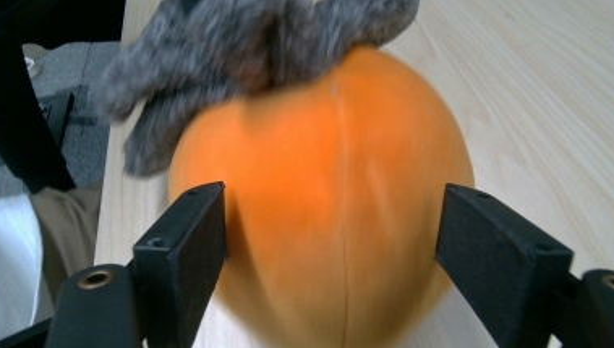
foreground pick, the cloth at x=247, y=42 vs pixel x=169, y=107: The cloth at x=247, y=42.
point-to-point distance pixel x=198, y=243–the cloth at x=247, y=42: 0.067 m.
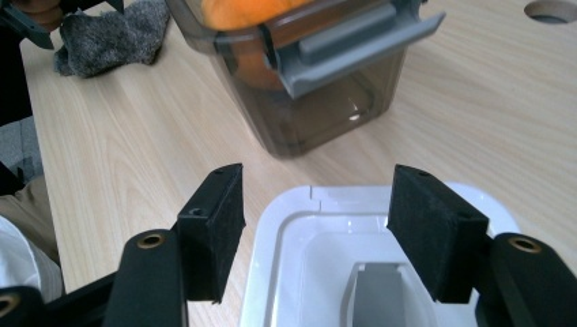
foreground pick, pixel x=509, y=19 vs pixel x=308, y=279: Pixel x=308, y=279.
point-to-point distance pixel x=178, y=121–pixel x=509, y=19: 0.366 m.
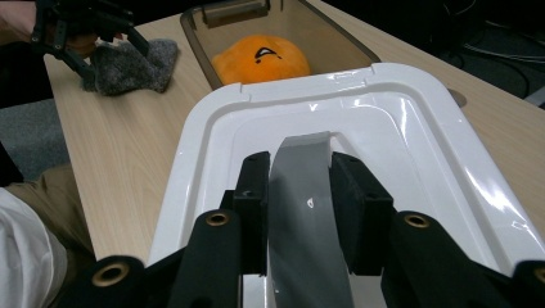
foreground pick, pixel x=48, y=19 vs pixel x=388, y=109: Pixel x=388, y=109.
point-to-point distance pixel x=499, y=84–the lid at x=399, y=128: 1.891 m.
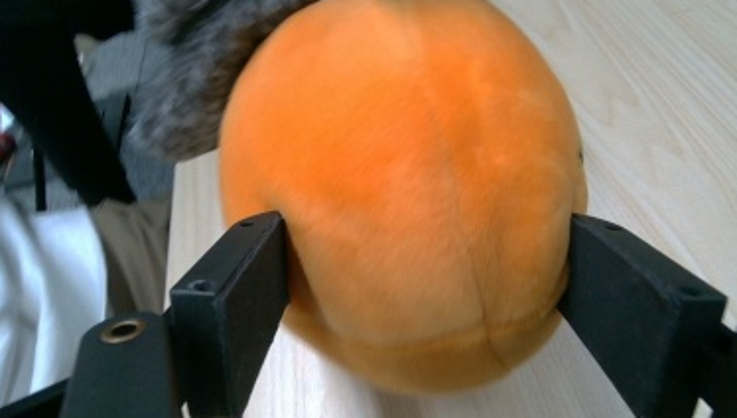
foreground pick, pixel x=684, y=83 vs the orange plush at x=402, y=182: The orange plush at x=402, y=182.
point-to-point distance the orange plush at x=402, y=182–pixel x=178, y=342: 0.057 m.
